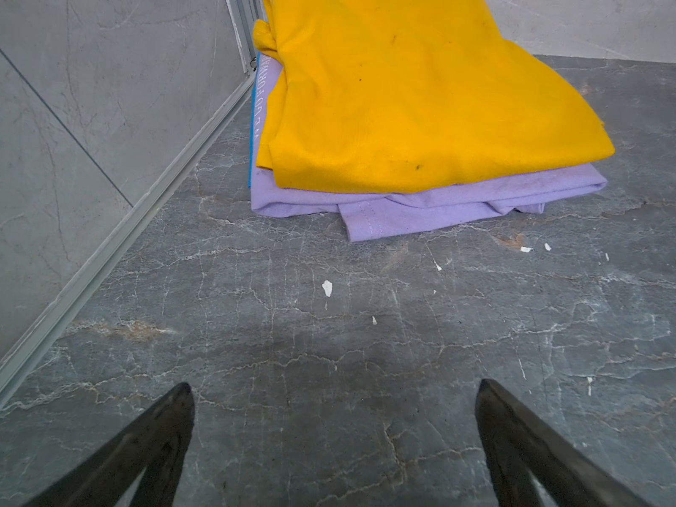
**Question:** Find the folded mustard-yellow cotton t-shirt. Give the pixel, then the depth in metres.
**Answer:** (412, 97), 0.18 meters

